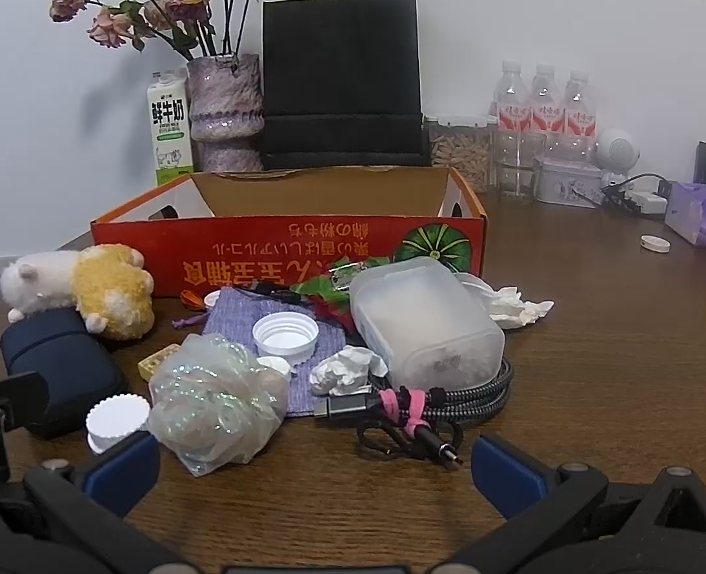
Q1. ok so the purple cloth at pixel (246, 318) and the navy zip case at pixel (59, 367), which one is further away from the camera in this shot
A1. The purple cloth

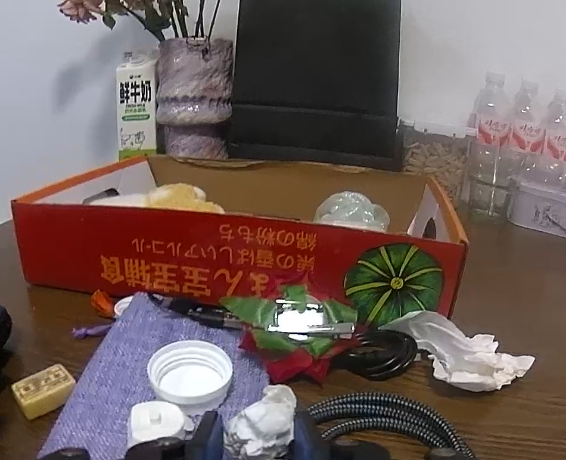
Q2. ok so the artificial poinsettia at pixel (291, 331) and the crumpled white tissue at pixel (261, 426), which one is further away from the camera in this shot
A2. The artificial poinsettia

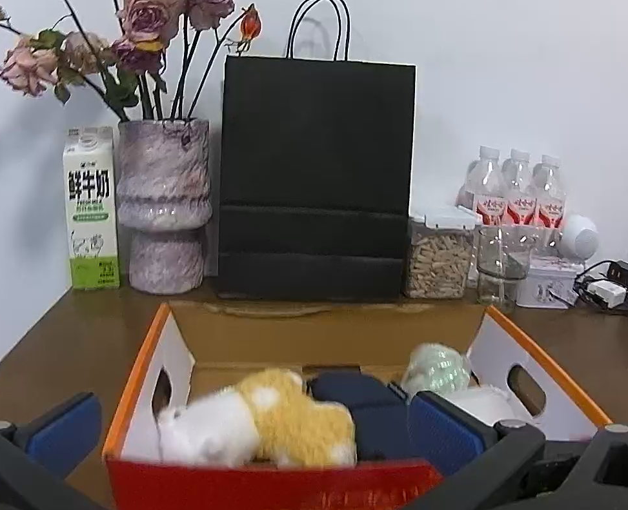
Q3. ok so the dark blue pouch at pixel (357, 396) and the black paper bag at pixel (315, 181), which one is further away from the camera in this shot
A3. The black paper bag

